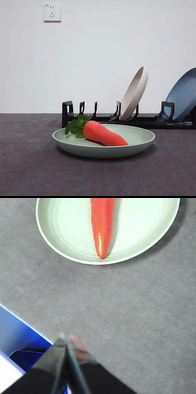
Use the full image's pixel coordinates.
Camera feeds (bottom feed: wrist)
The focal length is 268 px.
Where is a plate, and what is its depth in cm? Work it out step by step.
Pixel: (142, 208)
Opposite edges: (36, 214), (179, 200)
Apparent size = √((179 - 36)² + (214 - 200)²) = 144 px
Real size ≈ 19.6 cm
Distance = focal length × real size / apparent size = 268 × 19.6 / 144 = 36.5 cm
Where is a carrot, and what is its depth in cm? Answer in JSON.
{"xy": [102, 206], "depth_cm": 36.3}
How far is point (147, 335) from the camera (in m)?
0.327
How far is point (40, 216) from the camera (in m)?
0.398
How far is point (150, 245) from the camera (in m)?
0.343
